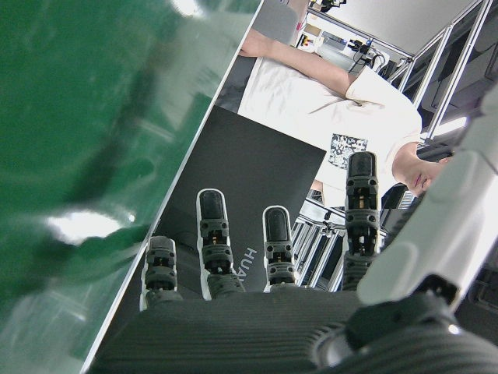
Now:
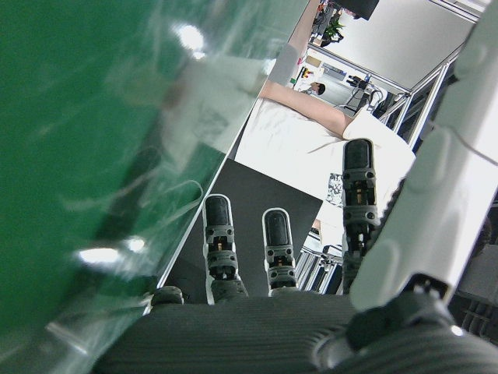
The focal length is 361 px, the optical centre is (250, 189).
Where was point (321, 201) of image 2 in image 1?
[323, 153]
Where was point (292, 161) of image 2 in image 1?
[293, 122]
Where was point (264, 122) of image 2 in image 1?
[264, 82]
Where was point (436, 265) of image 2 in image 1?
moved
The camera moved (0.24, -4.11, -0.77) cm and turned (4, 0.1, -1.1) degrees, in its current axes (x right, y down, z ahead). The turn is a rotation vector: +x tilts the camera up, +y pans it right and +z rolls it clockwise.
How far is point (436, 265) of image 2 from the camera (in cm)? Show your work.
In image 1: it moved, so can't triangulate
Depth by eye: about 6.8 cm
